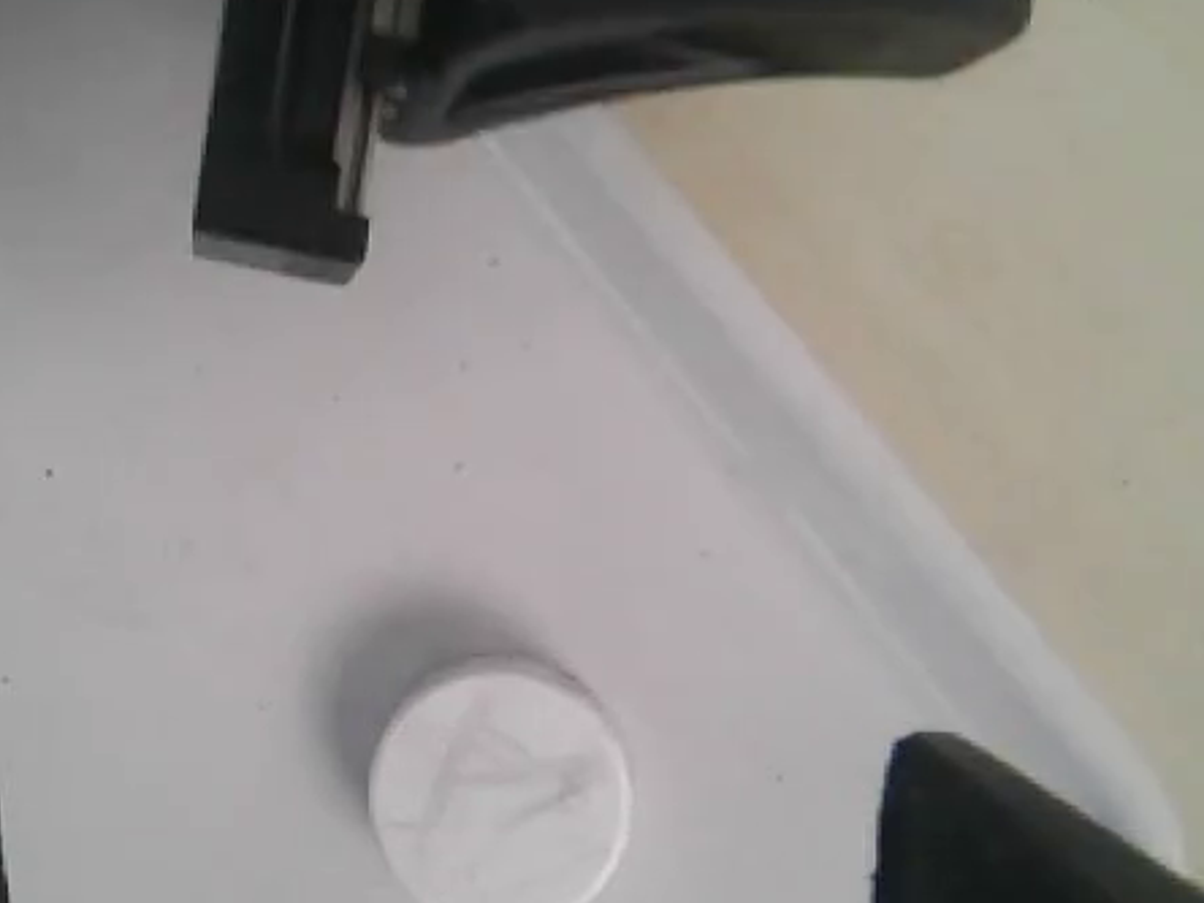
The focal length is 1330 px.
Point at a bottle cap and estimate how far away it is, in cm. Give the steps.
Pixel: (497, 793)
Endpoints: (383, 849), (620, 748)
Apparent size = √((620 − 383)² + (849 − 748)²) = 258 px
Physical size ≈ 3.9 cm
Distance = focal length × physical size ÷ apparent size = 1330 × 3.9 ÷ 258 = 20.1 cm
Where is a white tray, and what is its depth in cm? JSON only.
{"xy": [77, 551], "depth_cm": 21.9}
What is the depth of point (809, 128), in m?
0.209
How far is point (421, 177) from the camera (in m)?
0.215
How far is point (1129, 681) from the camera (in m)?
0.199
